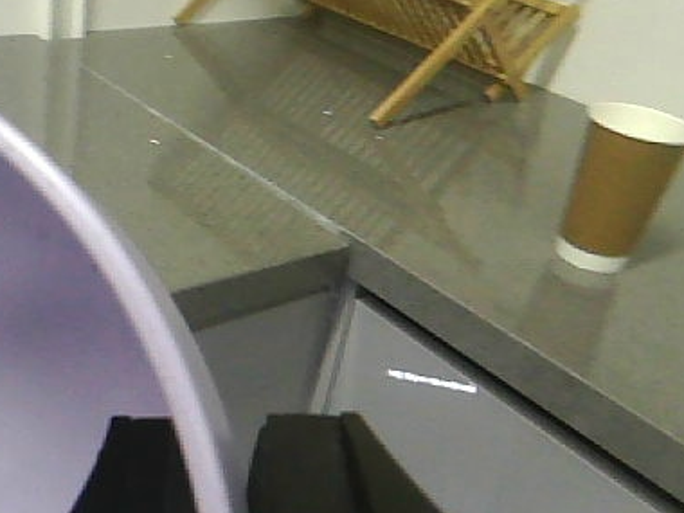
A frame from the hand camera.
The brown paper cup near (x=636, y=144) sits 73.2 centimeters from the camera.
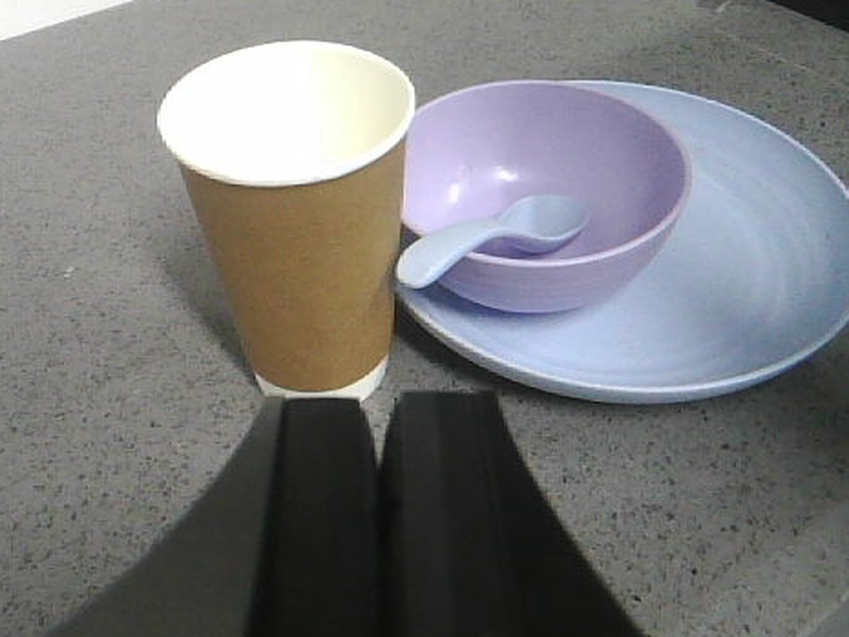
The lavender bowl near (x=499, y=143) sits 45.0 centimeters from the camera.
